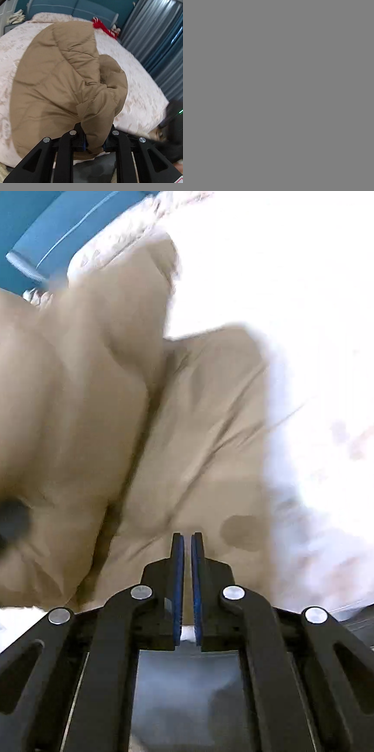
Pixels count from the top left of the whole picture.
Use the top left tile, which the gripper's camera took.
What's the depth to the floral bedspread located at 137,78? Use a full sentence.
The floral bedspread located at 137,78 has a depth from the camera of 631 millimeters.
How far into the scene is pixel 102,41, counting from the camera? Tell me briefly.
The picture puts pixel 102,41 at a depth of 940 millimeters.
Between pixel 107,53 and pixel 102,39, what's closest to the camera? Use a full sentence.
Between pixel 107,53 and pixel 102,39, the lens is nearest to pixel 107,53.
What's the camera depth reading for pixel 164,94? Tell me briefly.
The camera is separated from pixel 164,94 by 1063 millimeters.
Pixel 160,107 and pixel 120,40: how much farther off is the second one? Use a full sentence.
The front-to-back separation from pixel 160,107 back to pixel 120,40 is 1289 millimeters.
How far does pixel 99,29 lie from the point of view of this shot? Tell me briefly.
The range from the camera to pixel 99,29 is 1249 millimeters.
